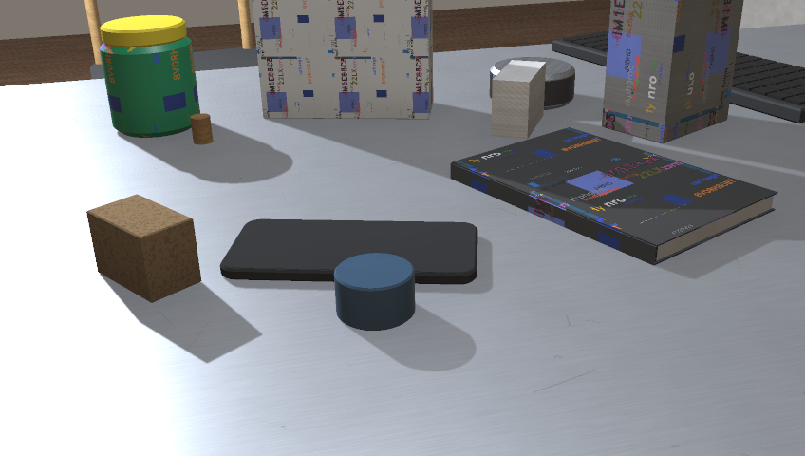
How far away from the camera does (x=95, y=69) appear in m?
2.12

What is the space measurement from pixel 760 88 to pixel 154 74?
572 mm

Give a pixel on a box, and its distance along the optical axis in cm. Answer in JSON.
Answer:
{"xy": [144, 247], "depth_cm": 48.8}

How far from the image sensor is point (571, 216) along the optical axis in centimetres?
57.7

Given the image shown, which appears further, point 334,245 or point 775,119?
point 775,119

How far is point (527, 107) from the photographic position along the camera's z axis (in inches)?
29.36

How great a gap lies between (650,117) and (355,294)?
39.0 centimetres

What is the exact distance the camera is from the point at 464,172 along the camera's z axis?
65.8 cm

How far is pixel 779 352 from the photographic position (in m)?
0.44

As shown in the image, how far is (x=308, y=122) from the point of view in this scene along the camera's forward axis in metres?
0.82

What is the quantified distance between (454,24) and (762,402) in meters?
4.61

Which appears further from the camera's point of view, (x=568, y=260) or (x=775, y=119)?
(x=775, y=119)

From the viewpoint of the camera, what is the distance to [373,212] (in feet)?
2.03

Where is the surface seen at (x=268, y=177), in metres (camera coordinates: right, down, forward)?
(-0.108, -0.041, 0.688)

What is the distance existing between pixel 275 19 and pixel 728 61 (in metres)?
0.41

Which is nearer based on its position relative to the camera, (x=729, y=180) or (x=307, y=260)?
(x=307, y=260)

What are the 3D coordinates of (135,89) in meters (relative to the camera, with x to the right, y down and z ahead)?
(-0.239, -0.124, 0.763)

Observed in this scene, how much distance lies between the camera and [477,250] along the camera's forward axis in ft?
1.78
